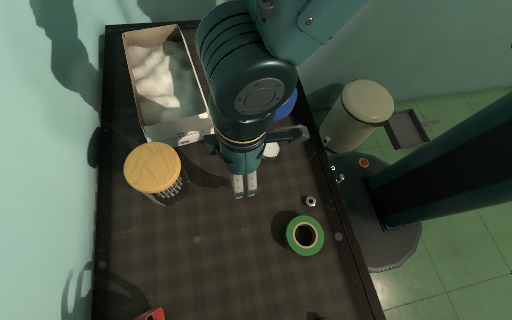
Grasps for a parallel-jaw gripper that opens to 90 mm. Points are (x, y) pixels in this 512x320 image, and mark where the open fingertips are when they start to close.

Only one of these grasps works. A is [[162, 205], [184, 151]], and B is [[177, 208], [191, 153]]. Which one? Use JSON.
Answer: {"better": "A", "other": "slips"}

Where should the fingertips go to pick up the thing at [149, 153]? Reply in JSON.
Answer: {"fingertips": [[131, 192], [183, 155]]}

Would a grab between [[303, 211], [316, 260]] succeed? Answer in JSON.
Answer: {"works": true}

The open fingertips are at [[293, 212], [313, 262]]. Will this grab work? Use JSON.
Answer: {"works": true}

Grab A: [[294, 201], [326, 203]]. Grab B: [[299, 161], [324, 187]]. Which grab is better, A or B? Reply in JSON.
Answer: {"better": "A", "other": "misses"}

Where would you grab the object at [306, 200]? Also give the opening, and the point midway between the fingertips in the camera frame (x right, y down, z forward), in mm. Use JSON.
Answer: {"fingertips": [[302, 193], [317, 211]], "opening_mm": 41, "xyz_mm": [97, 75, 418]}

